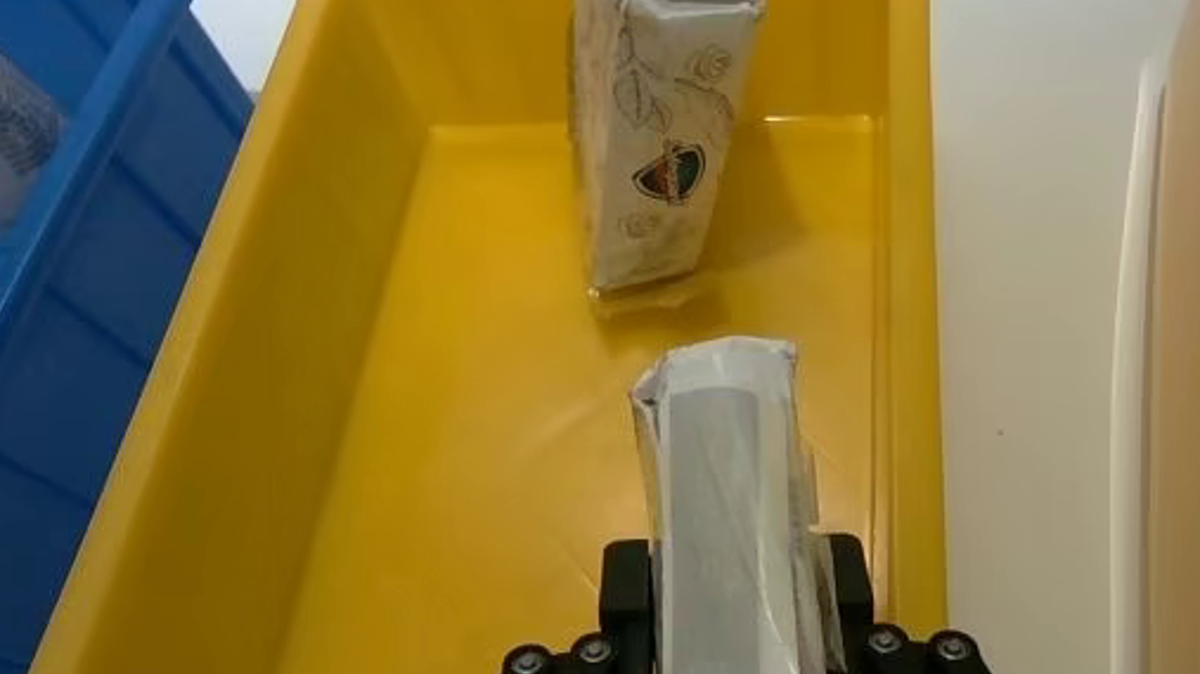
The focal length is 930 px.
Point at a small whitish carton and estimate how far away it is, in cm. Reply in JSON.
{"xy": [727, 459], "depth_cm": 16.1}
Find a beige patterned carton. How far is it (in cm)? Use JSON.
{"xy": [659, 131], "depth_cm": 22.7}
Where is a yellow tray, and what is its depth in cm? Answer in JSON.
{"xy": [434, 509], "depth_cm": 26.7}
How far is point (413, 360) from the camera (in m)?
0.289
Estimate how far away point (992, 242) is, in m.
0.289
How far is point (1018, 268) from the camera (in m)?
0.284
